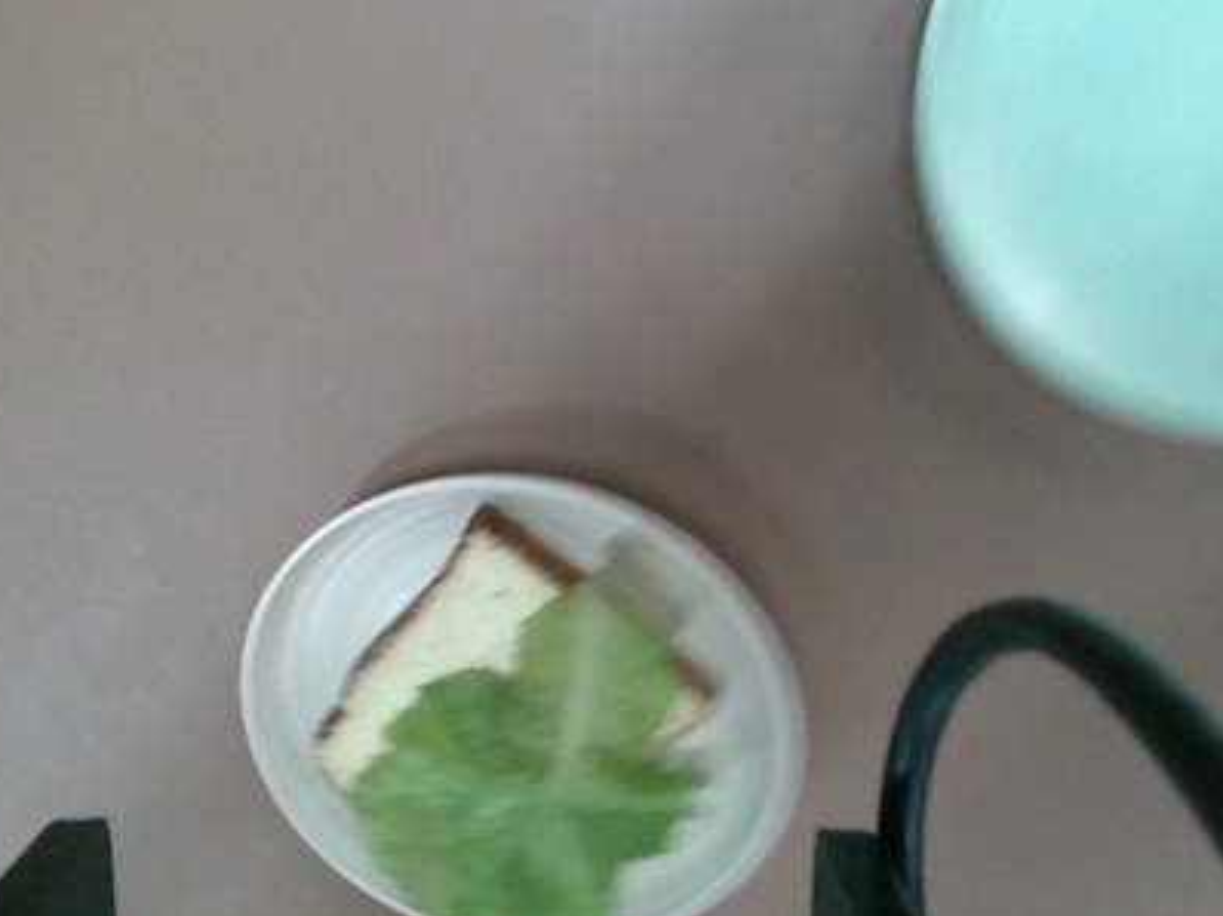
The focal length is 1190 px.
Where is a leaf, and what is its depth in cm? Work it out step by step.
Position in the image: (520, 785)
Opposite edges: (424, 691), (658, 854)
Span in pixels = √((658 − 424)² + (854 − 691)²) = 285 px
Physical span ≈ 10.6 cm
Depth = focal length × physical span ÷ span in pixels = 1190 × 10.6 ÷ 285 = 44.3 cm
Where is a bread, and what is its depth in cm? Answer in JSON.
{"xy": [499, 576], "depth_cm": 40.4}
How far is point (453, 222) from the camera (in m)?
0.38
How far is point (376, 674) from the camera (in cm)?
42.8
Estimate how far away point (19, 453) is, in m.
0.44
